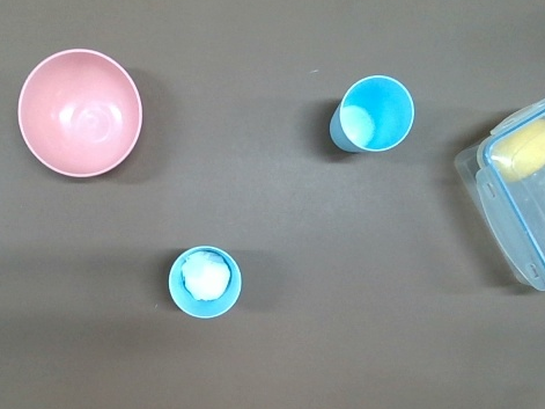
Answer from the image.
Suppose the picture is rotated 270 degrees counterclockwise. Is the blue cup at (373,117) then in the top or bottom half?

bottom

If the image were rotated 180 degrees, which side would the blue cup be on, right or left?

left

